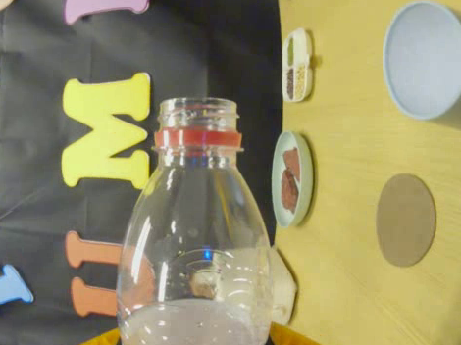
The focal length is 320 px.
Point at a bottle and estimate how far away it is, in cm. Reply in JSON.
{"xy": [193, 269], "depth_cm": 10.0}
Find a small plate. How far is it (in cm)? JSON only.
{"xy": [289, 141], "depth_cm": 63.3}
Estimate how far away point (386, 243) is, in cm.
31.4
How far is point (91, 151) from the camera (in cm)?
90.9
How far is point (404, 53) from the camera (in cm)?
14.8
